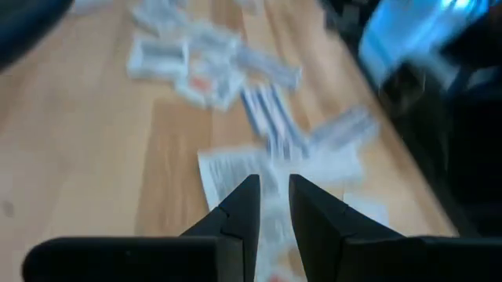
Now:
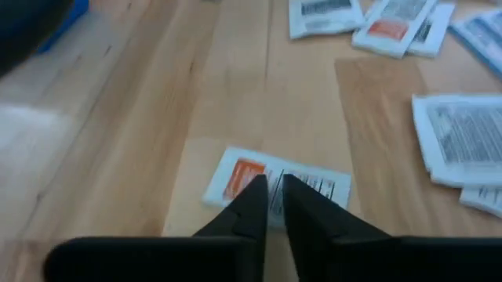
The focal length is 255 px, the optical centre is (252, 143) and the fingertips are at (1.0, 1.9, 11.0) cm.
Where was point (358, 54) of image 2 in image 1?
[175, 98]
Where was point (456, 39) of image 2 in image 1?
[242, 102]
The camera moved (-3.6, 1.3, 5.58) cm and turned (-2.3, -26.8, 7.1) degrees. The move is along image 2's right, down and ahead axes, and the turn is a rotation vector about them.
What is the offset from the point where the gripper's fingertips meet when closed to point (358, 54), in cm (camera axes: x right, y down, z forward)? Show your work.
In image 1: (175, 98)
Lens distortion: small
Corrected for the turn = (175, 98) rotated by (2.3, 26.8, -7.1) degrees = (291, 91)
Parallax in x = 291 - 358 = -67 px
Pixels from centre = 291 - 252 = 39 px
Depth = (focal length × move right - pixels from centre × move ahead) / parallax = (255 × (-3.6) - 39 × 5.58) / (-67) = (-918 - 217.62) / (-67) = -1135.62 / (-67) = 16.9 cm
Right of the camera = (x - centre x) × depth / focal length = (358 - 252) × 16.9 / 255 = 7.0 cm
Down from the camera = (y - centre y) × depth / focal length = (54 - 143) × 16.9 / 255 = -5.9 cm
From the fingertips = (right, down, depth) - fingertips = (7.0, -5.9, 16.9) - (1.0, 1.9, 11.0) = (6.0, -7.8, 5.9) cm
Is that point where the fingertips would close? no
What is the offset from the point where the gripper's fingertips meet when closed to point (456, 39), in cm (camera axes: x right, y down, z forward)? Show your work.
In image 1: (242, 102)
Lens distortion: small
Corrected for the turn = (242, 102) rotated by (2.3, 26.8, -7.1) degrees = (362, 81)
Parallax in x = 362 - 456 = -94 px
Pixels from centre = 362 - 252 = 110 px
Depth = (focal length × move right - pixels from centre × move ahead) / parallax = (255 × (-3.6) - 110 × 5.58) / (-94) = (-918 - 613.8) / (-94) = -1531.8 / (-94) = 16.3 cm
Right of the camera ≈ 13.2 cm
Down from the camera ≈ -6.8 cm
From the fingertips = (right, down, depth) - fingertips = (13.2, -6.8, 16.3) - (1.0, 1.9, 11.0) = (12.2, -8.7, 5.3) cm
Is that point where the fingertips would close? no
